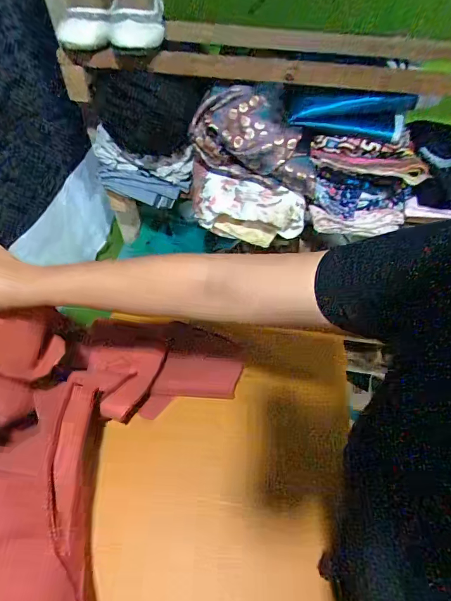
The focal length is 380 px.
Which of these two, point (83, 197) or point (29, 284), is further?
point (83, 197)

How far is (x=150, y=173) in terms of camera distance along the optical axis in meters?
0.755

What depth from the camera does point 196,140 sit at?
2.121ft

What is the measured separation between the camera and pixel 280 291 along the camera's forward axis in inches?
13.23

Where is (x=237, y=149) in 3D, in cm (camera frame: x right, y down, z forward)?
(2.1, -25.4, 63.8)

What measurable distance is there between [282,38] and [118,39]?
1.050ft

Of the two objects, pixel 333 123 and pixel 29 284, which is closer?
pixel 29 284

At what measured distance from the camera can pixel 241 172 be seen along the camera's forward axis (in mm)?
673

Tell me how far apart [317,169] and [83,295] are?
1.533ft

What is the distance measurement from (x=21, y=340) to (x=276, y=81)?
1.797ft

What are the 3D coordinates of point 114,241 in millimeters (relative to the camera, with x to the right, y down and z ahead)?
(-310, -166, 1063)

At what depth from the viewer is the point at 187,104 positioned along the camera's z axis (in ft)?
2.223

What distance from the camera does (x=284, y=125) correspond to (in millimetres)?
639

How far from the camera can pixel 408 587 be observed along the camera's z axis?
1.337ft

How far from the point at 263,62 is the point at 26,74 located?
0.400m

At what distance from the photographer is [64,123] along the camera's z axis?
0.714 metres

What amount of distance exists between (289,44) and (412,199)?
39.1 centimetres

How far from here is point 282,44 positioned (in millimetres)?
759

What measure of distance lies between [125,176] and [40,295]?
0.441 metres

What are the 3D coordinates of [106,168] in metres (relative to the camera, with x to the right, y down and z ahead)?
(-0.243, -0.268, 0.770)

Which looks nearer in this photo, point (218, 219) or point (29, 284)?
point (29, 284)

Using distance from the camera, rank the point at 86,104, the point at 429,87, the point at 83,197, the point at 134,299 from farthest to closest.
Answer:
the point at 83,197
the point at 86,104
the point at 429,87
the point at 134,299

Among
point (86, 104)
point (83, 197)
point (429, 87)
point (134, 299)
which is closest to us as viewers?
point (134, 299)
